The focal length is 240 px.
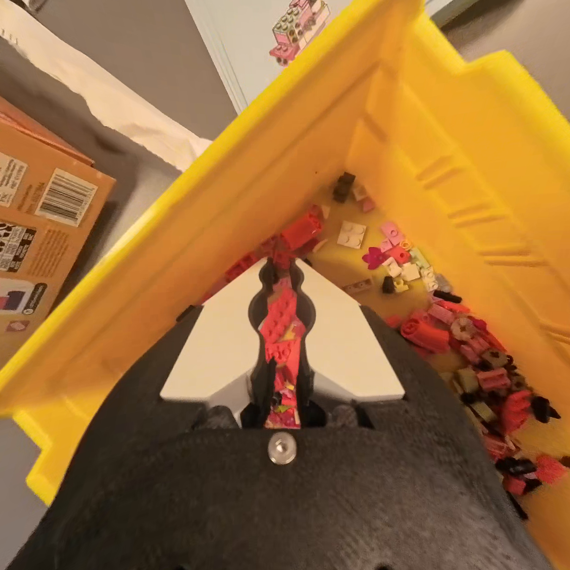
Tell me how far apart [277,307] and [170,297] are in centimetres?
7.0

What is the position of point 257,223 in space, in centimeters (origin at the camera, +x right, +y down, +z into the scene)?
(-1.5, -3.4, 13.3)

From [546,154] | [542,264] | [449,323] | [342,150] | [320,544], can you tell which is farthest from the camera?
[449,323]

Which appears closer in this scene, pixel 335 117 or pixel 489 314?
pixel 335 117

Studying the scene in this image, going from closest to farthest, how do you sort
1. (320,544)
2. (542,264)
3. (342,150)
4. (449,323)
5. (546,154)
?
1. (320,544)
2. (546,154)
3. (542,264)
4. (342,150)
5. (449,323)

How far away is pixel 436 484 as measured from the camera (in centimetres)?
4.5

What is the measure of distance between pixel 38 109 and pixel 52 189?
87 mm

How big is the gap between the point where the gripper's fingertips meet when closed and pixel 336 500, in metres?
0.122

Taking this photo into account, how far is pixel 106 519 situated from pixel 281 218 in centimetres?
14.2

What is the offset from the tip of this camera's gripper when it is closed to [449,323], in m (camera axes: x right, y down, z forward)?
(0.112, 0.042, 0.011)

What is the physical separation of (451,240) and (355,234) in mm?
56

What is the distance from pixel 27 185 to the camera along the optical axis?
14.0cm

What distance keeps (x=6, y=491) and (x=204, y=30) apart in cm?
43.5

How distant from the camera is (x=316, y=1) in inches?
5.91

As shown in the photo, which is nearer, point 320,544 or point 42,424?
point 320,544

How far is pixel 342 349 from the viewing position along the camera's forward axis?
0.077 metres

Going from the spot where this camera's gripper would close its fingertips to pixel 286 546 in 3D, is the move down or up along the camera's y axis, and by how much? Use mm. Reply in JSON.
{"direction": "down", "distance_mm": 57}

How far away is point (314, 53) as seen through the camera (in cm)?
6.5

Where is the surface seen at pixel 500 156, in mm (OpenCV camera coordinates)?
(68, -40, 75)

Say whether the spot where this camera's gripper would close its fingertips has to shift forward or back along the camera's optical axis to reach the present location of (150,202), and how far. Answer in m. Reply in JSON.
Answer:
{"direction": "forward", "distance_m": 0.027}

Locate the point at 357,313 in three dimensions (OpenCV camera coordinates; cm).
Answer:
(2.8, 1.1, 9.2)

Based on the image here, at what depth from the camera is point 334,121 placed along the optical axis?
0.099 meters

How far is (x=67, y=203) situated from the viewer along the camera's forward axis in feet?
0.518

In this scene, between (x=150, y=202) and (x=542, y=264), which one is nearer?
(x=542, y=264)

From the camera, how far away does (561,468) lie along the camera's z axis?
0.162 m

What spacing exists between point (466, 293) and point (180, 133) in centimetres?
21.5

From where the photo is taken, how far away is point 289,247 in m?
0.166
